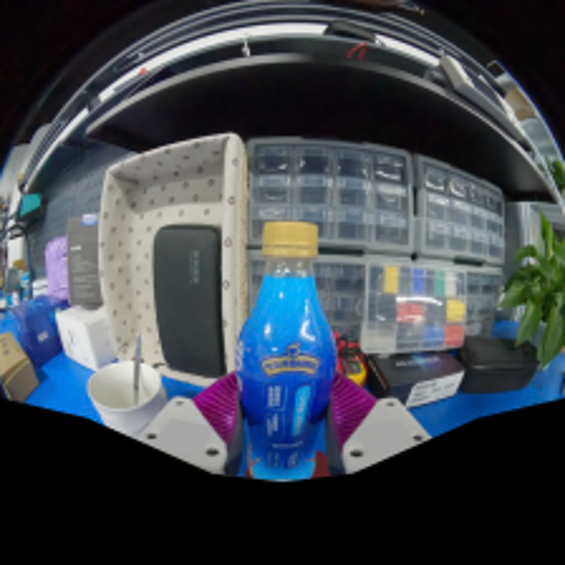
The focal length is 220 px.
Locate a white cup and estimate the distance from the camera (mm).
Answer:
(124,389), 164 mm

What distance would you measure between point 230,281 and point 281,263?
0.544 feet

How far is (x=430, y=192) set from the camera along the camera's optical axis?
0.969ft

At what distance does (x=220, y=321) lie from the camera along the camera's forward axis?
0.28 m

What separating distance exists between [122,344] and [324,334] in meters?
0.40

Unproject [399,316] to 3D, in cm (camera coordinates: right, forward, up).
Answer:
(16.7, 28.3, -5.1)

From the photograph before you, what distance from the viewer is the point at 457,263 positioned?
1.037 feet

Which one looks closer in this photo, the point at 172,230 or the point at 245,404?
the point at 245,404

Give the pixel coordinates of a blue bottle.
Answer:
(288, 366)

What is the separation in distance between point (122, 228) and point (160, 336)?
0.21m

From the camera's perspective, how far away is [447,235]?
306mm

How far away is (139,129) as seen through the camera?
0.28 metres

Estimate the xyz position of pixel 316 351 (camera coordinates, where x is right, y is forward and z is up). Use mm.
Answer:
(15, 96, -32)

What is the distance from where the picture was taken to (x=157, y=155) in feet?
0.78

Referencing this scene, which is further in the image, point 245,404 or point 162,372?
point 162,372

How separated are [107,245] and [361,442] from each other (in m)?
0.41

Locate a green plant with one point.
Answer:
[541, 283]

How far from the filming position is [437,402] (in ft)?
0.73

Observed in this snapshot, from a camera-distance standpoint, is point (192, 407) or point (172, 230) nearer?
point (192, 407)

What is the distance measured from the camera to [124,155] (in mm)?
493

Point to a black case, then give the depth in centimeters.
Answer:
(177,266), 25.9 centimeters
